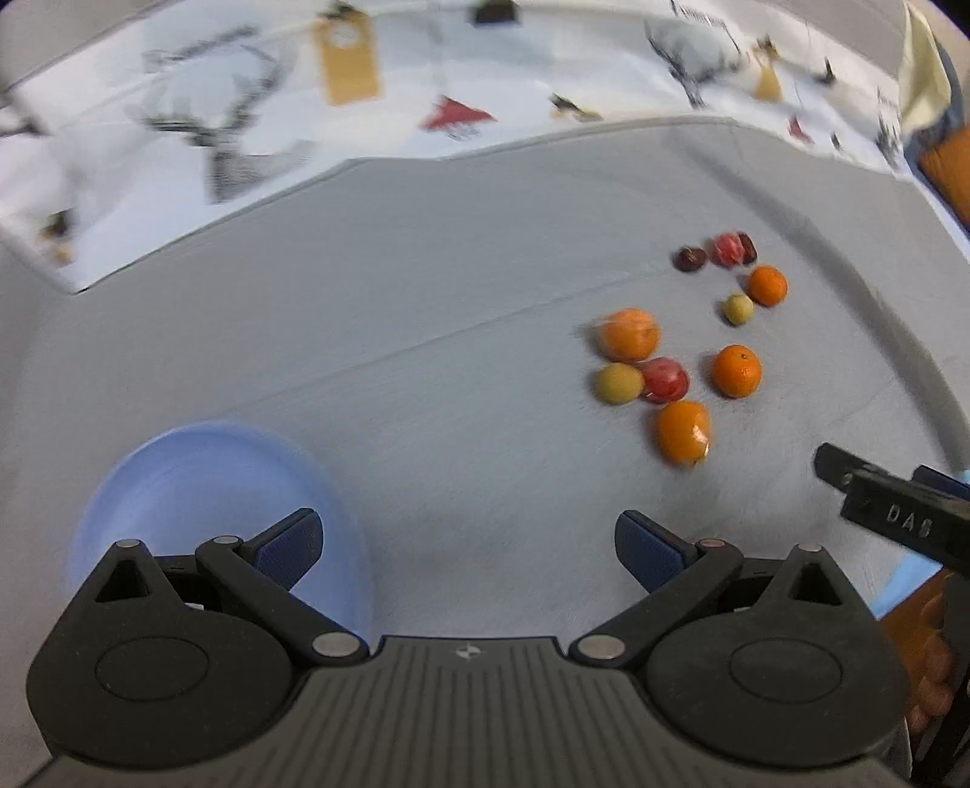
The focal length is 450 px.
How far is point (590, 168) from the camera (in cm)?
38.5
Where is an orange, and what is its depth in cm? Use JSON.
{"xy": [735, 373], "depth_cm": 26.7}
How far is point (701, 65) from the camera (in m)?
0.426
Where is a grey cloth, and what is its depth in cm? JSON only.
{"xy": [399, 318], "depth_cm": 29.9}
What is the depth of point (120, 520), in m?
0.208
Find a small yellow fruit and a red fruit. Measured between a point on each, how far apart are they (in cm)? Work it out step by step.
Small yellow fruit: pixel (618, 381), depth ≈ 26.8 cm
Red fruit: pixel (665, 379), depth ≈ 26.4 cm
Offset in the image plane ≈ 3.1 cm
Depth offset = 26.8 − 26.4 = 0.4 cm
Distance = √(offset in the image plane² + depth offset²) = √(3.1² + 0.4²) = 3.1 cm
